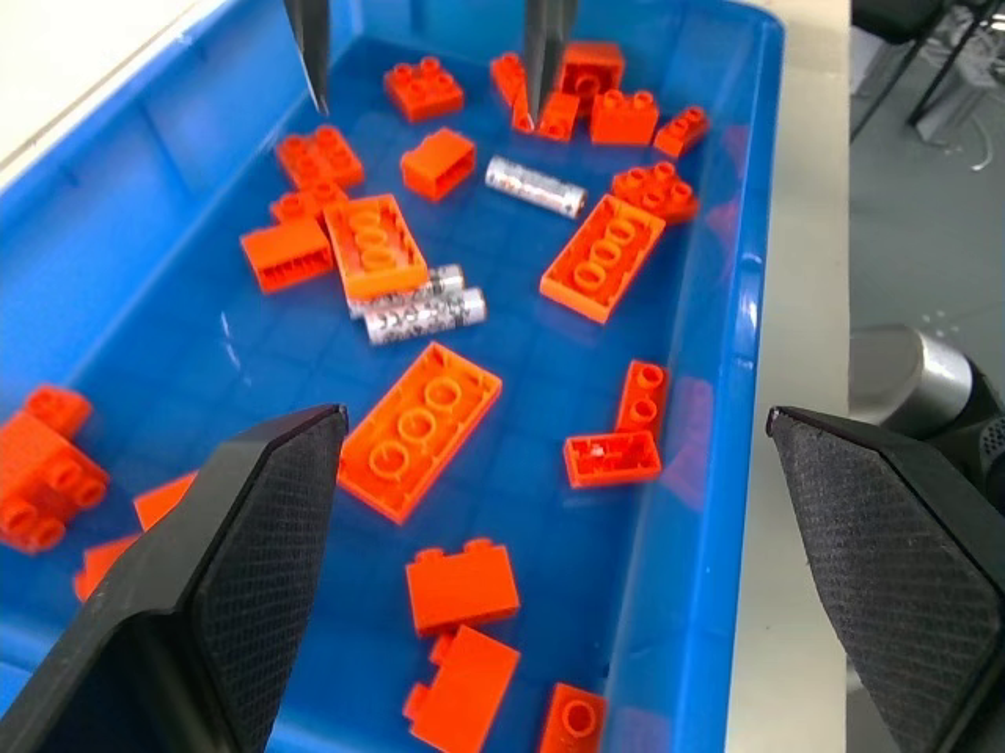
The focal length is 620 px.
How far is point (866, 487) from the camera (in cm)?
7.6
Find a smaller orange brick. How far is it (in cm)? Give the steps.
Position in the image: (573, 728)
Edge pixels: (547, 716), (602, 730)
Apparent size = sqrt((602 - 547)^2 + (730 - 716)^2) = 57 px
True size ≈ 1.5 cm
Depth = focal length * true size / apparent size = 620 * 1.5 / 57 = 16.3 cm
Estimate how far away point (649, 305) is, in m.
0.252
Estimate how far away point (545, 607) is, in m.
0.184
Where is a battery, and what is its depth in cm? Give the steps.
Position in the image: (507, 176)
Edge pixels: (486, 169), (583, 205)
Apparent size = sqrt((583 - 486)^2 + (205 - 169)^2) = 103 px
True size ≈ 4.6 cm
Depth = focal length * true size / apparent size = 620 * 4.6 / 103 = 27.7 cm
